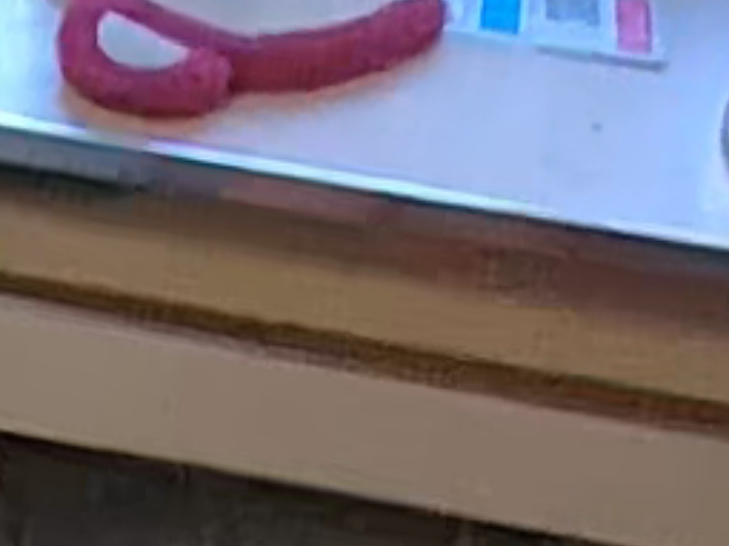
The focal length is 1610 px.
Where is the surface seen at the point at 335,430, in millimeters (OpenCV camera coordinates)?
(-19, 102, 1047)

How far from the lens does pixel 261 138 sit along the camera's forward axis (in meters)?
0.66

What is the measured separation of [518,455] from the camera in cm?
109.7

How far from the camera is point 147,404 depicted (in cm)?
101.2

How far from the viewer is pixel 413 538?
106.0 cm

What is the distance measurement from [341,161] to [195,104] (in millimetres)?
66

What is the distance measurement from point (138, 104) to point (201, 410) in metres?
0.40

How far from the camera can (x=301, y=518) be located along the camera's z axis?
3.386 ft

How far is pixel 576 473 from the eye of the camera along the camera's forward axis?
43.30 inches

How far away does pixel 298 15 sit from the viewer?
72.5 centimetres

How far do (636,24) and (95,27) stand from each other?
245mm

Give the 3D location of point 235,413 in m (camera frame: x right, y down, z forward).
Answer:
(-0.082, 0.089, 1.012)

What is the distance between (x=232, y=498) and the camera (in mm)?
1018

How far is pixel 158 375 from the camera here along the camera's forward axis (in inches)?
39.73

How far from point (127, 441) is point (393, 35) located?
42.6 cm

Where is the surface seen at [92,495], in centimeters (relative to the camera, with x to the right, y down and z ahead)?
(-17.4, 14.3, 101.2)

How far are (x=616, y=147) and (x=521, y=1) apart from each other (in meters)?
0.09

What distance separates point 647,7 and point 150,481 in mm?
446
